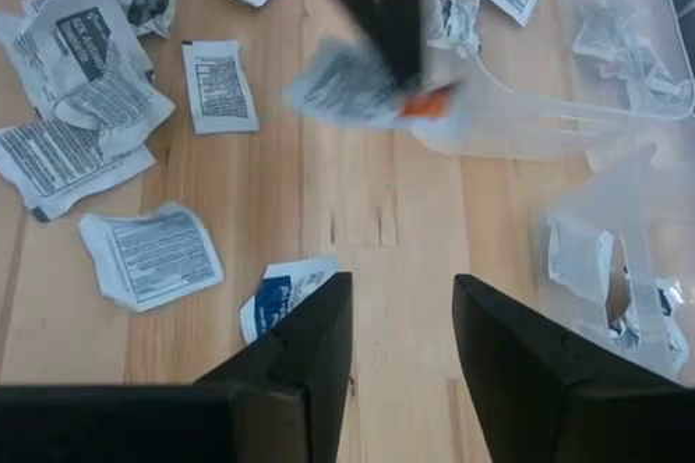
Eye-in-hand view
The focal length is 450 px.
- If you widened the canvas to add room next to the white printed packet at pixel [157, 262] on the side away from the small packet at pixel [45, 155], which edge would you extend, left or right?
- Right
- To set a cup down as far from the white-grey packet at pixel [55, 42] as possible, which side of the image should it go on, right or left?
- Right
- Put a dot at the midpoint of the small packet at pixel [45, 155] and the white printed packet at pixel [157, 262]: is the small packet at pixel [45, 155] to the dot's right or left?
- Left
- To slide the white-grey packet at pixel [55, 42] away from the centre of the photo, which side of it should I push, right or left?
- Right
